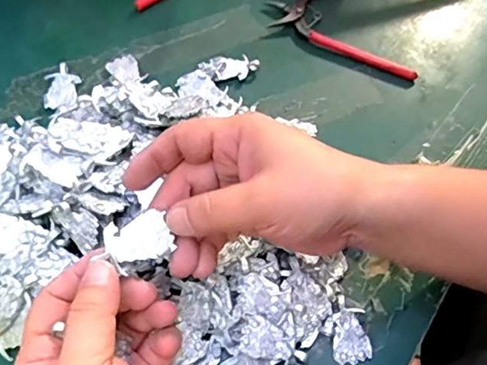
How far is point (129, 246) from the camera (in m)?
0.25
